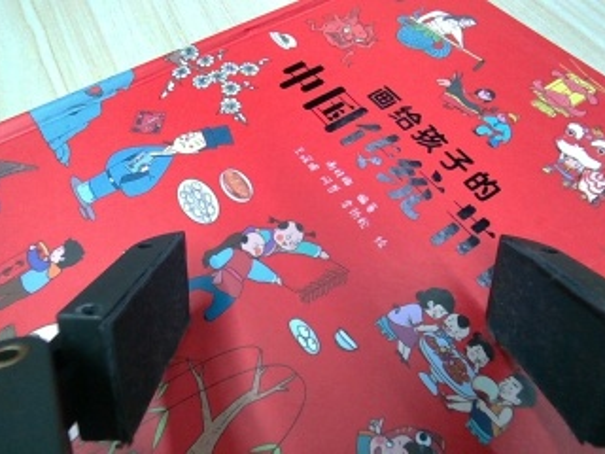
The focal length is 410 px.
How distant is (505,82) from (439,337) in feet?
0.322

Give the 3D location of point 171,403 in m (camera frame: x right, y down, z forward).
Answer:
(-0.030, 0.040, 0.093)

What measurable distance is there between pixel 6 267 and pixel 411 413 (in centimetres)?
11.0

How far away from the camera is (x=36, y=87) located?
6.02 inches

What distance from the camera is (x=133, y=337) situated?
0.065 metres

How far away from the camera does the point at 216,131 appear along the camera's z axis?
134 millimetres

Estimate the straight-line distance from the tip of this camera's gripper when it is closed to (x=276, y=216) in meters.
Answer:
0.018

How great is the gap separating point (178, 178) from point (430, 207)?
0.075m

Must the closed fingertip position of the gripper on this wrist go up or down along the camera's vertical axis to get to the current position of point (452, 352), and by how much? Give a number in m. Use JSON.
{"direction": "down", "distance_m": 0.024}

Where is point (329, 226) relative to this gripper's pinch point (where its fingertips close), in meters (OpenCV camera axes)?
(0.000, -0.007, 0.004)

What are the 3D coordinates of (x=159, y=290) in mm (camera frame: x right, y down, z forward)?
(-26, 12, 75)

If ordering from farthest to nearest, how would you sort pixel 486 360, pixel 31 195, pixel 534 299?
pixel 31 195
pixel 486 360
pixel 534 299

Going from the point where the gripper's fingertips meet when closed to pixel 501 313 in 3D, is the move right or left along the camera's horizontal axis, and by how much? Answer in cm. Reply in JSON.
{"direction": "right", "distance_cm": 3.6}

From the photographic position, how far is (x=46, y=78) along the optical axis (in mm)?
156

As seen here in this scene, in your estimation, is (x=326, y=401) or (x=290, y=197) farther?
(x=290, y=197)

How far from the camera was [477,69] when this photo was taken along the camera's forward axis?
0.488 feet

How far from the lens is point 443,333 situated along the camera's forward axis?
10.1cm

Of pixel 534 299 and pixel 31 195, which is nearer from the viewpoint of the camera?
pixel 534 299

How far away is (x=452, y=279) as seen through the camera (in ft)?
0.356

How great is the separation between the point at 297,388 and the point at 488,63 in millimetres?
132

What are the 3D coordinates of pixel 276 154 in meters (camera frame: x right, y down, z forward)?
(-0.008, -0.023, 0.129)

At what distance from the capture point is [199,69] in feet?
0.487

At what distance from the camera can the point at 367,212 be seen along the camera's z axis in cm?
11.8

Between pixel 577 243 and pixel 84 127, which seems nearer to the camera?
pixel 577 243

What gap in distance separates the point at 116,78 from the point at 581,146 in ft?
0.523

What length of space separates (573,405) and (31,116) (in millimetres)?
167

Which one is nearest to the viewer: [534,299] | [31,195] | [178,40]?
[534,299]
